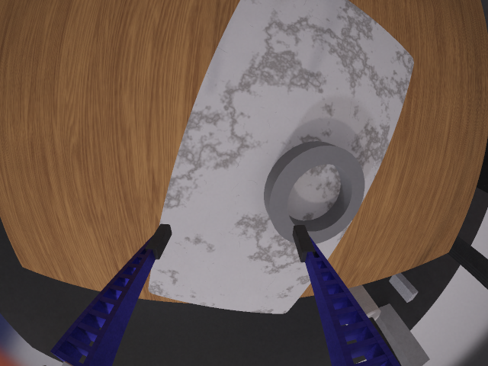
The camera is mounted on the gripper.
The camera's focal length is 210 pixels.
**Question:** To get my fingers lined up with the roll of tape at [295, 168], which way and how far do I move sideways? Answer in inches. Just the number. Count right as positive.
**Answer:** 2.1

**Question:** Distance-wise, which is closer to the fingertips: the surface at [359, 129] or the surface at [248, 152]?
**Answer:** surface at [248, 152]

**Question:** If I'm looking through this camera, how far away is the roll of tape? Answer in inches. Just the number.
**Answer:** 7.2

